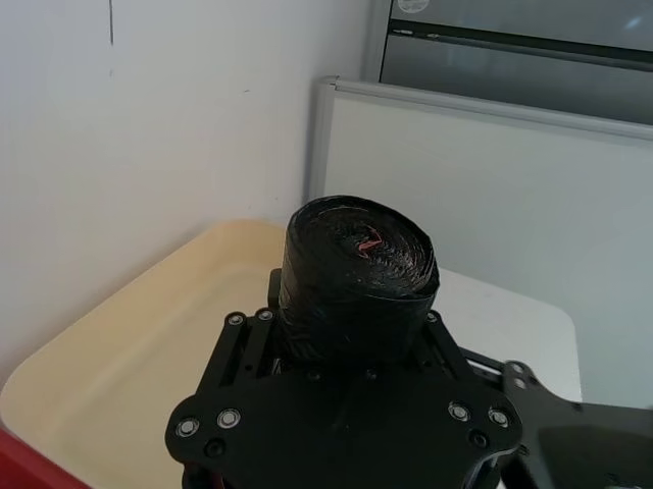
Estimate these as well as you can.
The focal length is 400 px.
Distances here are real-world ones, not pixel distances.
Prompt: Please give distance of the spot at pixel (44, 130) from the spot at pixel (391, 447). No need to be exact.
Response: ~0.36 meters

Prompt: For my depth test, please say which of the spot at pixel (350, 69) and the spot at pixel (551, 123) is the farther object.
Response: the spot at pixel (350, 69)

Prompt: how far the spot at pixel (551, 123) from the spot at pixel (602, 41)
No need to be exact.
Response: ~0.32 meters

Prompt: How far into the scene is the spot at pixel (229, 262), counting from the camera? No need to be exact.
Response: ~0.58 meters

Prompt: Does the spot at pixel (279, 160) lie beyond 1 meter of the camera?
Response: nope

